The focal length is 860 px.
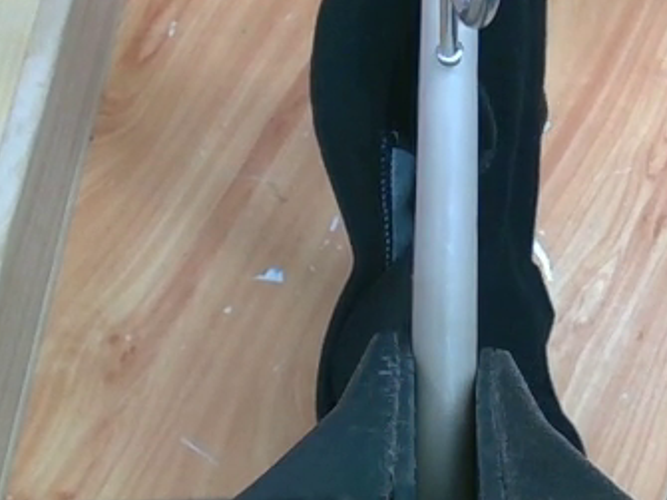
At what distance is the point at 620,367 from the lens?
0.414 metres

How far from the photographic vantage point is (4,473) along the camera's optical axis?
1.427 ft

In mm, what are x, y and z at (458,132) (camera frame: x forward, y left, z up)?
(137, -20, 19)

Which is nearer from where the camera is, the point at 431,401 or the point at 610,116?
the point at 431,401

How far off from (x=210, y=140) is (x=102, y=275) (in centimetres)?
9.1

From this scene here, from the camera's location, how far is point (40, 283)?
453mm

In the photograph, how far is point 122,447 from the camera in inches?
17.11

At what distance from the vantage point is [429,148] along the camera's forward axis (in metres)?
0.138

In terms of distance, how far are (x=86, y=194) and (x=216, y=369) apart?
12.1cm

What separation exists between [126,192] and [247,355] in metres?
0.112

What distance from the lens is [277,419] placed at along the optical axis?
42.9 cm

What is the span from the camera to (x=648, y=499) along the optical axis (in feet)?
1.289

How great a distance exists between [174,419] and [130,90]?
184 mm

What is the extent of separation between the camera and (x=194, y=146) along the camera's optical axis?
480 millimetres

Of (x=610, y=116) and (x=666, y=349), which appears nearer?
(x=666, y=349)

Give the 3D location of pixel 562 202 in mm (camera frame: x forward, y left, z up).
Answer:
(443, -121, 25)

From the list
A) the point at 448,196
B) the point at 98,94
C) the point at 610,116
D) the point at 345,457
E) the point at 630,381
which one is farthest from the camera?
the point at 98,94
